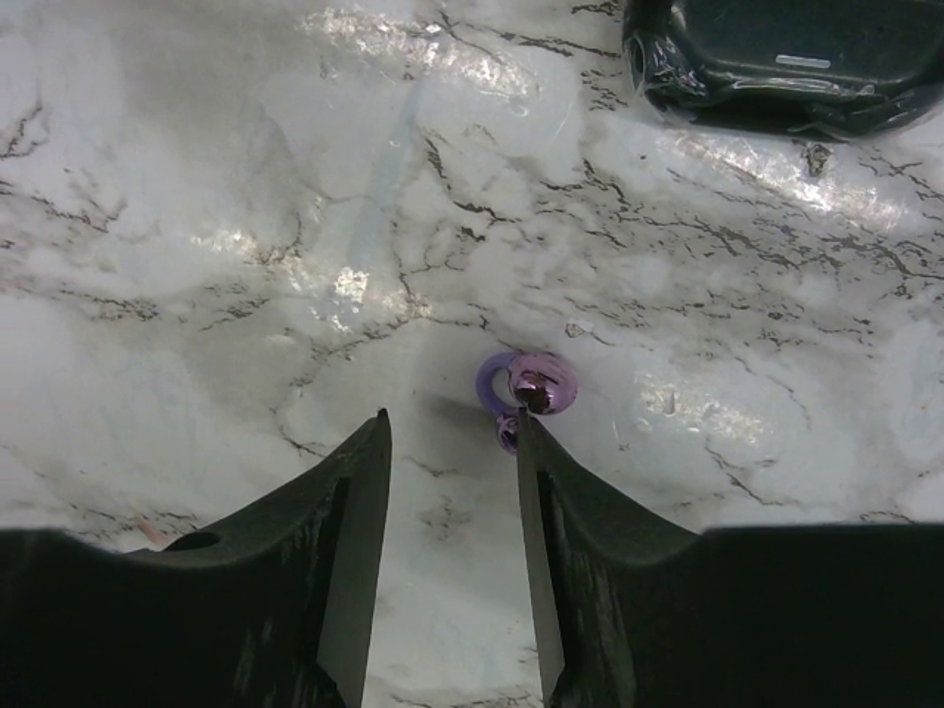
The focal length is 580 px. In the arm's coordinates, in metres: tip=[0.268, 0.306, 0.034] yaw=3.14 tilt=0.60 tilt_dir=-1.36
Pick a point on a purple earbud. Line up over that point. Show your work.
Purple earbud: at (542, 384)
Going straight down, the gripper lands at: (464, 406)
Offset right in the image ≈ 0.022 m
Offset up in the image ≈ 0.010 m
Image right, in the arm's axes = (cos(yaw), sin(yaw)) = (cos(3.14), sin(3.14)) = (-1.000, 0.002)
Image up, in the arm's axes = (-sin(yaw), cos(yaw)) = (-0.002, -1.000)
Move = offset right × image right + offset up × image up = 0.022 × (-1.000, 0.002) + 0.010 × (-0.002, -1.000) = (-0.022, -0.010) m
New position = tip + move = (0.268, 0.306) + (-0.022, -0.010) = (0.246, 0.296) m
Length of the move = √((-0.022)² + (-0.010)²) = 0.024 m
Already lined up (within 0.02 m)? 0.024 ≥ 0.02, so no
